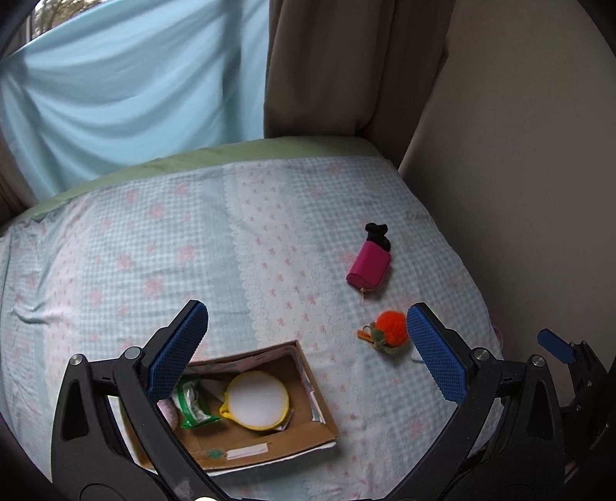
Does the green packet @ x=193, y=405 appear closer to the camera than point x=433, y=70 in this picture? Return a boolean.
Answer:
true
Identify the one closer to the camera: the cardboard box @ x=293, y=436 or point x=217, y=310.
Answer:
cardboard box @ x=293, y=436
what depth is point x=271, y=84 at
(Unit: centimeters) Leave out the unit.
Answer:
61.5
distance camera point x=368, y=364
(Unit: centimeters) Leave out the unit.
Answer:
39.4
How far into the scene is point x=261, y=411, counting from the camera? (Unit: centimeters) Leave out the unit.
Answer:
30.5
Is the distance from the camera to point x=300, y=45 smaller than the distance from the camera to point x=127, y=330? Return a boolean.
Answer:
false
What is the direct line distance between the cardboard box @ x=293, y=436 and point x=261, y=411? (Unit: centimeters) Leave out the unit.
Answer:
6.9
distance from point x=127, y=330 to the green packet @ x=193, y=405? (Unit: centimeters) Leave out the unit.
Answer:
21.5
